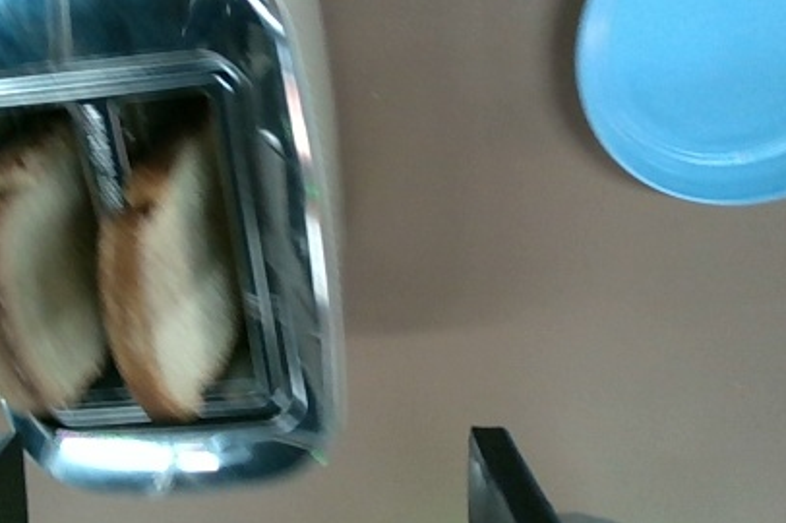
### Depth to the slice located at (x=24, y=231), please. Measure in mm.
roughly 265 mm

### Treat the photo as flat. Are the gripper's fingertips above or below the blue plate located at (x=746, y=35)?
below

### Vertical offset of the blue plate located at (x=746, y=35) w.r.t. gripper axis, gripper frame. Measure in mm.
up 110 mm

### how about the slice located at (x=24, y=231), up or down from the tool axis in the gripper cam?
up

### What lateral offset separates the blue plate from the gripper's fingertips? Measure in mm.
right 264 mm

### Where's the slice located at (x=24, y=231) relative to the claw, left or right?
left

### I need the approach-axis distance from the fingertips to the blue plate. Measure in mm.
roughly 269 mm

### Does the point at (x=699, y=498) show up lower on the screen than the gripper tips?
yes

